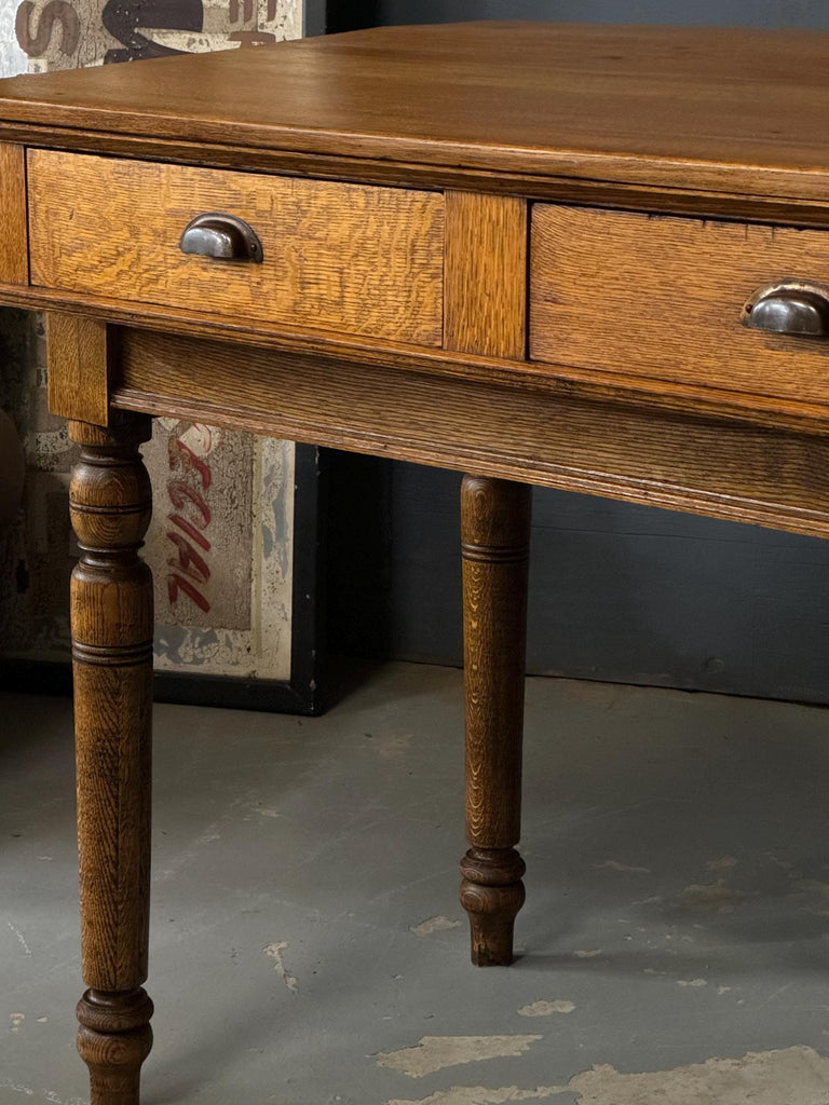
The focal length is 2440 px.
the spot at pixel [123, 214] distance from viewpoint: 209 centimeters
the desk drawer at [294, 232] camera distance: 203 centimeters
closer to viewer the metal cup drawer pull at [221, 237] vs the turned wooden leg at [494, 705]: the metal cup drawer pull
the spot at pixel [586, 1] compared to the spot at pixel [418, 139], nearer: the spot at pixel [418, 139]
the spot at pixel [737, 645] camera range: 351 centimeters
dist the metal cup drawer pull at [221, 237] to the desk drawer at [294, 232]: 6 centimeters
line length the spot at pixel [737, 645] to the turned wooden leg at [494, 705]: 90 centimeters
